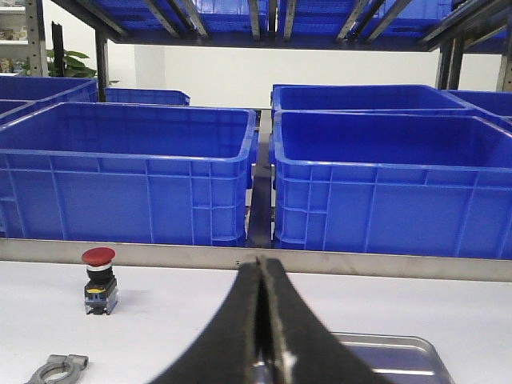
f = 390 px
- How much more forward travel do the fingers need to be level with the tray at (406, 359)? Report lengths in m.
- 0.229 m
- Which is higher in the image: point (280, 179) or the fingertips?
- Point (280, 179)
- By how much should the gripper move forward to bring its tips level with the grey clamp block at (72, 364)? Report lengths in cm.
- 20.2 cm
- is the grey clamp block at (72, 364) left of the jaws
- Yes
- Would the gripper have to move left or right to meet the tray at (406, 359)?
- Right
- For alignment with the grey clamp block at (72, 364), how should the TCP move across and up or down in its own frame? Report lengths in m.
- 0.182 m left and 0.232 m down
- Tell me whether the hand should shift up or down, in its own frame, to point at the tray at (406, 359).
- Down
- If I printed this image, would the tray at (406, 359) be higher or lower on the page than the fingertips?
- Lower
